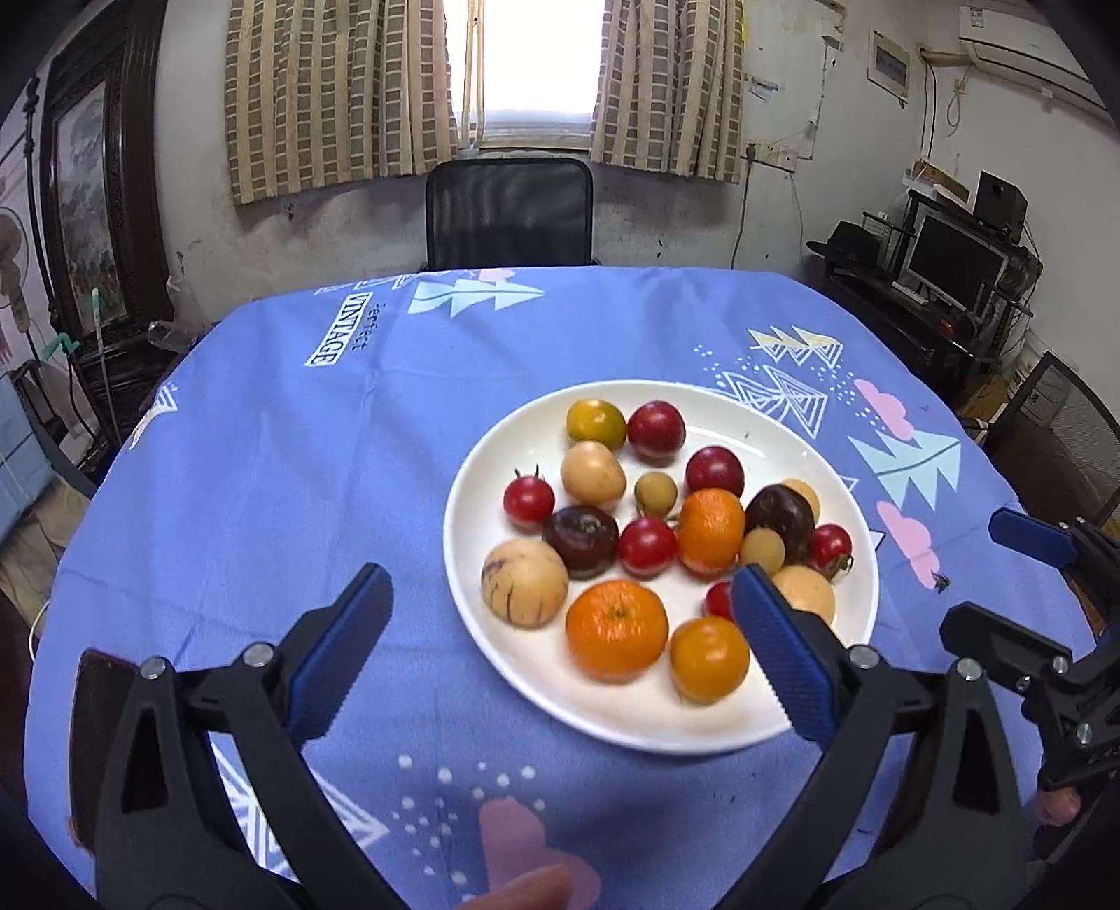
the big orange at (616,624) distance from lens: 0.166 m
width of the red tomato at (647,544) in scene: 0.031 m
shallower of the white plate and the red tomato at (647,544): the white plate
